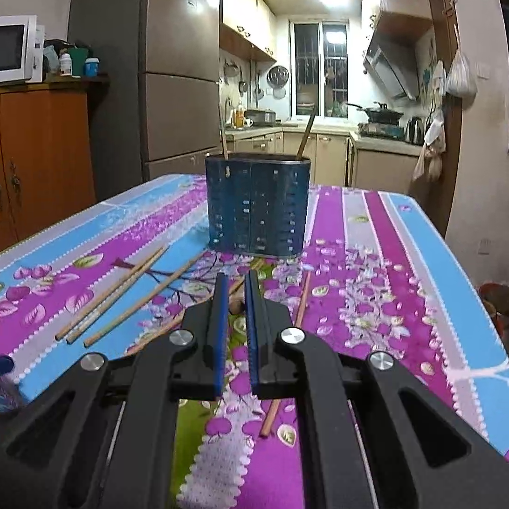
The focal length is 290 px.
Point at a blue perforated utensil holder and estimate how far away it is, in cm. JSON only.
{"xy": [257, 206], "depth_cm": 39.0}
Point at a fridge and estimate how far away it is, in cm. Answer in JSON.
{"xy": [148, 17], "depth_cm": 86.3}
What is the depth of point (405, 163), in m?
1.513
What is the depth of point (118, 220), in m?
0.554
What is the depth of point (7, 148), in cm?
69.5
